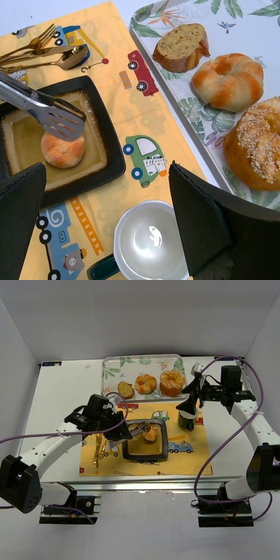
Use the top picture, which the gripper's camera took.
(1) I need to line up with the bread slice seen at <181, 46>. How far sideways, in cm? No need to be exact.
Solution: 12 cm to the right
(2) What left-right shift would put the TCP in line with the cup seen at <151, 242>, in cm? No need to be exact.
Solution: 6 cm to the right
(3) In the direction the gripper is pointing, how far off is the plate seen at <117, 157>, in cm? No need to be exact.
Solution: about 12 cm
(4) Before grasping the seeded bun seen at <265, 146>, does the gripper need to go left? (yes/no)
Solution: no
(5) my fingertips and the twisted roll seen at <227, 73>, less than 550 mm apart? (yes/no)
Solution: yes
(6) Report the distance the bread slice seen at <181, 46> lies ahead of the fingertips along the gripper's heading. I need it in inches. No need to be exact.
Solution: about 12 in
